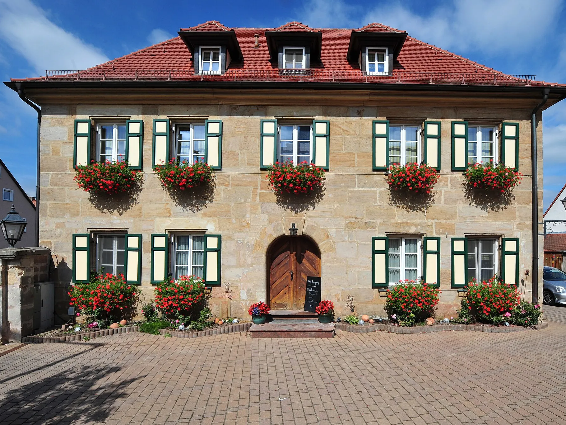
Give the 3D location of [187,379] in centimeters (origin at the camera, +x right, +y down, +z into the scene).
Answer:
(-155, 272, 519)

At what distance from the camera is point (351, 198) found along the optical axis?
27.2 feet

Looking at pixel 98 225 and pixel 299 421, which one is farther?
pixel 98 225

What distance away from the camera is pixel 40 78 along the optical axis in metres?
8.45

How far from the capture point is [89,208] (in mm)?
8367

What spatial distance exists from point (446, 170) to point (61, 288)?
1052 cm

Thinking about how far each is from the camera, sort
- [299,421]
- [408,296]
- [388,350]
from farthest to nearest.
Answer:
[408,296] > [388,350] > [299,421]

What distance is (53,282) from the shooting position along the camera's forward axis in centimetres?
822

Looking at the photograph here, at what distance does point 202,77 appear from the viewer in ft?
28.2

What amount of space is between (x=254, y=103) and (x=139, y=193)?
12.5 feet

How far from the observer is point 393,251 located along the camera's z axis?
27.8 feet

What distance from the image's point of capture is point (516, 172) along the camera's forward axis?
8221mm

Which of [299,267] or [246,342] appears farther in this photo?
[299,267]

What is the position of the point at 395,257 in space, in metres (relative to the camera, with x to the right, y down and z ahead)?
(3.02, 1.20, 8.46)

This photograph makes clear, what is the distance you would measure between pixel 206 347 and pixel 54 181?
595 centimetres

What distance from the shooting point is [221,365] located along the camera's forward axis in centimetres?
572

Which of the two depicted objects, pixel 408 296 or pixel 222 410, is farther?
pixel 408 296

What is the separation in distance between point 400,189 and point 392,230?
110 centimetres

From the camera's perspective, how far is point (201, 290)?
8008 mm

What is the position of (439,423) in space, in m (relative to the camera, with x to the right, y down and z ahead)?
(1.93, 2.59, 3.87)

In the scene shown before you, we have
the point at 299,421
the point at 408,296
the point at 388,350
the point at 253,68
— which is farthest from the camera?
the point at 253,68

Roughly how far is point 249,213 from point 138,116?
396cm

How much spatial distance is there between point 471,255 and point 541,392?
4.39 meters
